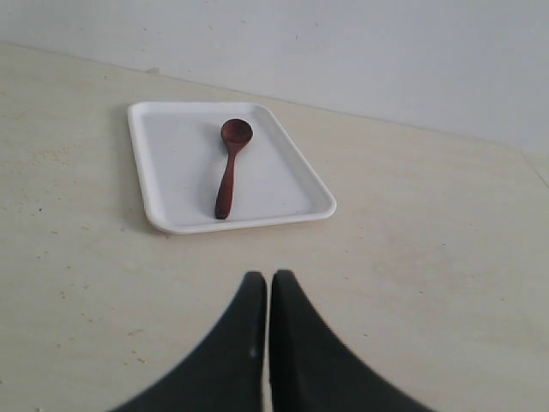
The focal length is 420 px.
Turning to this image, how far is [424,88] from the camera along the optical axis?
631mm

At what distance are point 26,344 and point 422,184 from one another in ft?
1.460

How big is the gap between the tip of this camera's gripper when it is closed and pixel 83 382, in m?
0.206

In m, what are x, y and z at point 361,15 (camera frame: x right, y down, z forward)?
(0.121, -0.235, 0.579)

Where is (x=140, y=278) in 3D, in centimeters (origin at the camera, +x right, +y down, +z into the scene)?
(-10.5, 7.2, 33.8)

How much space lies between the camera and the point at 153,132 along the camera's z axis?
51.9 centimetres

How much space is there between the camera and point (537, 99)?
62.0 centimetres

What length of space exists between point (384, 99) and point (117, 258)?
0.466 meters

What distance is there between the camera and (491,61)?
595mm

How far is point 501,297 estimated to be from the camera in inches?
15.47

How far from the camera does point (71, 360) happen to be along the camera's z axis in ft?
0.899

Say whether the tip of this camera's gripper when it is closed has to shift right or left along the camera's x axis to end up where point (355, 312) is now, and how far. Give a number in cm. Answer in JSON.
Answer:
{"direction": "right", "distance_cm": 6.8}

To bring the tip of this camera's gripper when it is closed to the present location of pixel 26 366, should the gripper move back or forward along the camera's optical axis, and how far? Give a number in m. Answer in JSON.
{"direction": "forward", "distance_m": 0.146}

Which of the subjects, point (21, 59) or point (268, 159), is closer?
point (268, 159)

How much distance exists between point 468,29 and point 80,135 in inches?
20.23

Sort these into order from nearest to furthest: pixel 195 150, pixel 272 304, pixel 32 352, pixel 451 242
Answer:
pixel 272 304 → pixel 32 352 → pixel 451 242 → pixel 195 150

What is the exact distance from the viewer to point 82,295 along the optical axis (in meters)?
0.316

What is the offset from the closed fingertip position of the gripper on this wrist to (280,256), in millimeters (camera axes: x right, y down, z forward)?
(7, 30, 265)

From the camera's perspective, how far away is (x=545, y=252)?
0.461m

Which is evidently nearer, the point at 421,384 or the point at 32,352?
the point at 32,352

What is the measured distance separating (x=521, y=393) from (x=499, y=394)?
0.061 ft

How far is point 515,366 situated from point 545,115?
446 mm

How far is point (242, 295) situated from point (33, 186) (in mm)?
377

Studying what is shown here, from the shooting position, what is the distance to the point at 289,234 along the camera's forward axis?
0.412m

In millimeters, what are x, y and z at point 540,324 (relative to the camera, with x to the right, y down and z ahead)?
(235, 119, 374)

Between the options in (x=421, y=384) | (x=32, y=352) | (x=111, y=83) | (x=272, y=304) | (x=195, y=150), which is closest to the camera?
(x=272, y=304)
